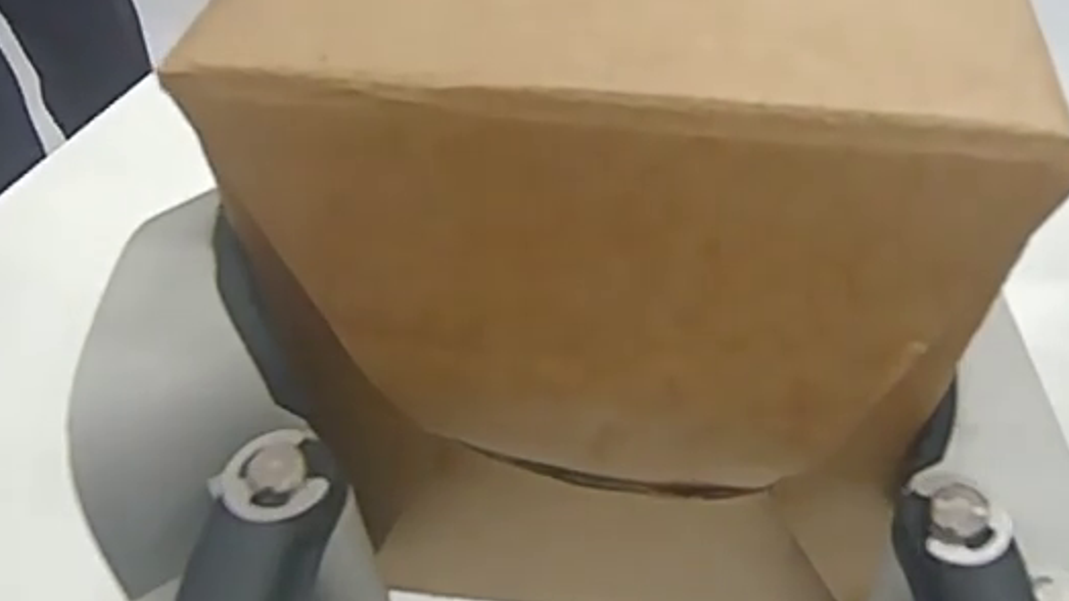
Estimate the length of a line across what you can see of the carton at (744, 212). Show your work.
Actual size: about 6.8 cm
Edges: (217, 182), (1035, 230)
Size in the image = sqrt((1035 - 217)^2 + (230 - 182)^2) = 819 px
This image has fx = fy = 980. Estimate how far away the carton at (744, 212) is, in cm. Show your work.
Depth = focal length * actual size / size in the image = 980 * 6.8 / 819 = 8.1 cm
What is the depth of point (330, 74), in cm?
7.4
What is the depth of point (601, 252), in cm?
8.2
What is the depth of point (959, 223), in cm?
7.7
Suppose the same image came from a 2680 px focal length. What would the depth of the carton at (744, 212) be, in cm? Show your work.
Depth = focal length * actual size / size in the image = 2680 * 6.8 / 819 = 22.3 cm
